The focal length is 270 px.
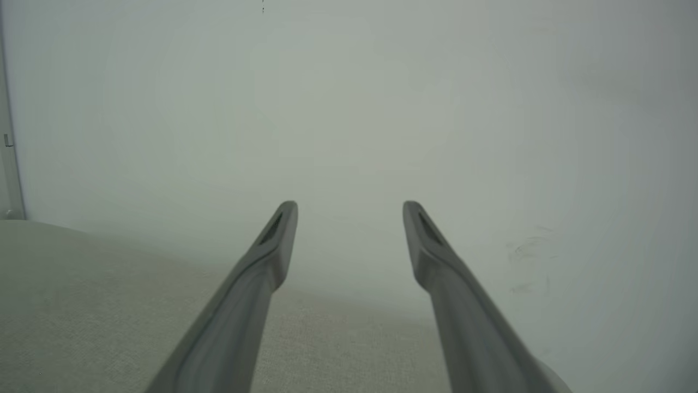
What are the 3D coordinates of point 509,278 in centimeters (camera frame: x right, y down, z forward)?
(36.1, 19.0, 58.5)

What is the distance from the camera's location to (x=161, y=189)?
68.6 cm

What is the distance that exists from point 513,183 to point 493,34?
29.7 centimetres

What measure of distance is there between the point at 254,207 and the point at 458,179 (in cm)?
47.5

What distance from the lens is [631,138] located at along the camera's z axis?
0.498 meters

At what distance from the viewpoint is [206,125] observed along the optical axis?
0.630m

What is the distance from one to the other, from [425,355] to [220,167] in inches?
22.83

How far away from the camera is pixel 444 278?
7.3 cm

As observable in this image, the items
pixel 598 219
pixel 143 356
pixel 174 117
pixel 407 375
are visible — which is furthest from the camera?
pixel 174 117

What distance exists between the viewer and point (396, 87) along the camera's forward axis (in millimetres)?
549

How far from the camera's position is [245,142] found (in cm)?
62.2

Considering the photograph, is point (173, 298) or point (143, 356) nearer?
point (143, 356)

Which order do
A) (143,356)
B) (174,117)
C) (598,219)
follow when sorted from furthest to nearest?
(174,117)
(598,219)
(143,356)

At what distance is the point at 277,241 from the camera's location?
0.084 metres

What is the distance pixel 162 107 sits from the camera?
0.639m

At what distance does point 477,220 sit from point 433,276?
1.830ft

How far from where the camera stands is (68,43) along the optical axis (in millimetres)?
648

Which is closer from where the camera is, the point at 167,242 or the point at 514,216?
the point at 514,216

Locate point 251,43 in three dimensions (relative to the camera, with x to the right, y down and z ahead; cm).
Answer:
(-21.1, -32.6, 57.7)

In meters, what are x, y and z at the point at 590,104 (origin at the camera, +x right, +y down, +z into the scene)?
(0.474, -0.172, 0.500)

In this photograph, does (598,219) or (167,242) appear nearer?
(598,219)

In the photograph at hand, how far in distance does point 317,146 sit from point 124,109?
515 millimetres

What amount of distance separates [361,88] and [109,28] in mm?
642
